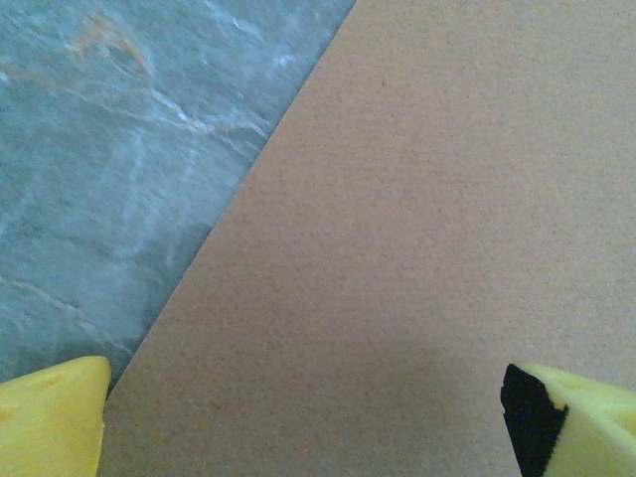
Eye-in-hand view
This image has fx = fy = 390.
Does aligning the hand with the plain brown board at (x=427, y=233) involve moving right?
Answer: Yes
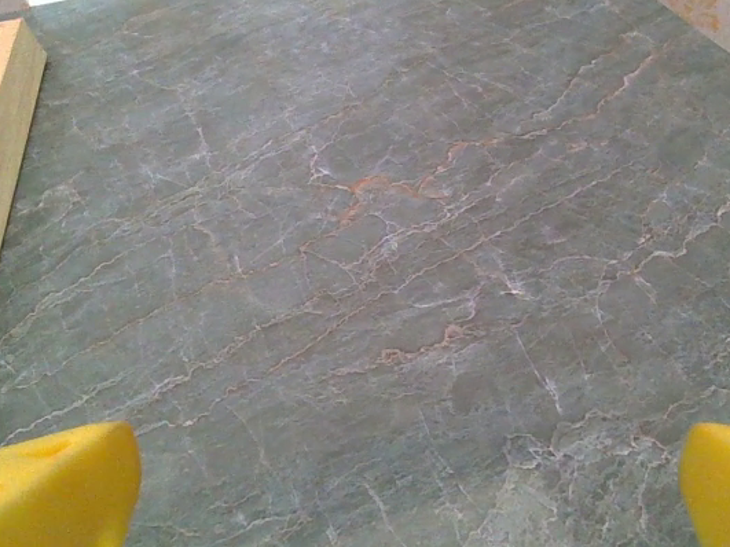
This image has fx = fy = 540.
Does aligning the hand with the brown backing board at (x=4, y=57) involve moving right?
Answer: No
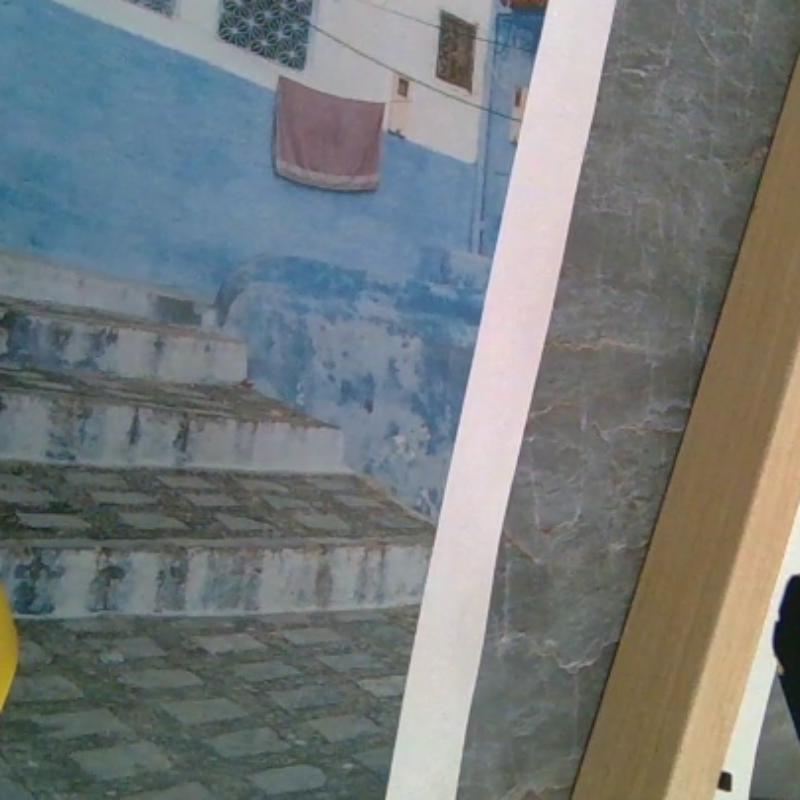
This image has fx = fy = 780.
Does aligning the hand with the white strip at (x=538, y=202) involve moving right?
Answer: Yes
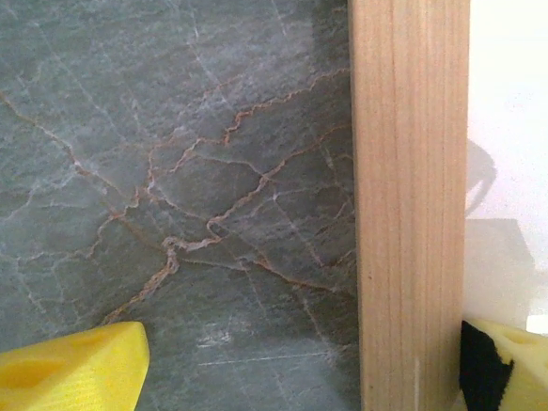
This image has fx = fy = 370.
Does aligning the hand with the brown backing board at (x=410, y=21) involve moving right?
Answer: Yes
